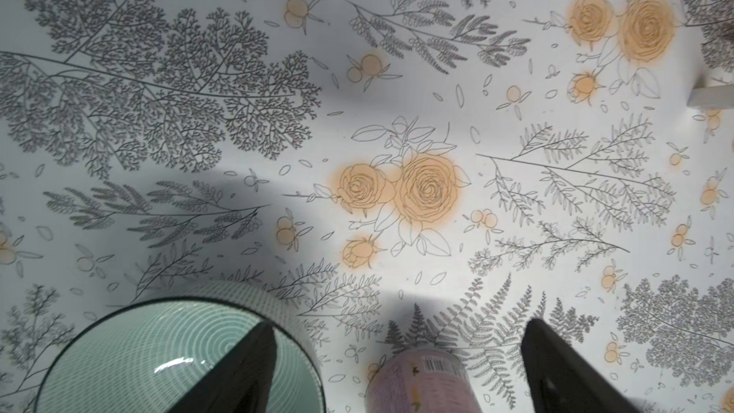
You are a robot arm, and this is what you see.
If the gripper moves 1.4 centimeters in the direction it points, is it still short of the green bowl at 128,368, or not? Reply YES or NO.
YES.
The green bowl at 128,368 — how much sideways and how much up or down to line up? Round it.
About 14 centimeters to the left and 7 centimeters down.
